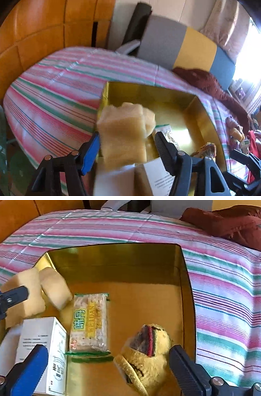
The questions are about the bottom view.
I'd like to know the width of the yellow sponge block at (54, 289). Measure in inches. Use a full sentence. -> Measured across, the yellow sponge block at (54, 289) comes to 1.4 inches.
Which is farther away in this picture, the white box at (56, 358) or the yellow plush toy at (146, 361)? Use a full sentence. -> Of the white box at (56, 358) and the yellow plush toy at (146, 361), the camera is farther from the white box.
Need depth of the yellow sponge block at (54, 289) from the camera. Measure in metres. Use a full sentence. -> The depth of the yellow sponge block at (54, 289) is 0.238 metres.
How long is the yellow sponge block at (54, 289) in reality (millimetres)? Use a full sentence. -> End to end, the yellow sponge block at (54, 289) spans about 71 millimetres.
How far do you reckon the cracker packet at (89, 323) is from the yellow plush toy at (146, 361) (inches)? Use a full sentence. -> The estimated distance from the yellow plush toy at (146, 361) to the cracker packet at (89, 323) is 4.0 inches.
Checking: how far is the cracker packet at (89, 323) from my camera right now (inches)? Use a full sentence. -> The cracker packet at (89, 323) is at a depth of 8.9 inches.
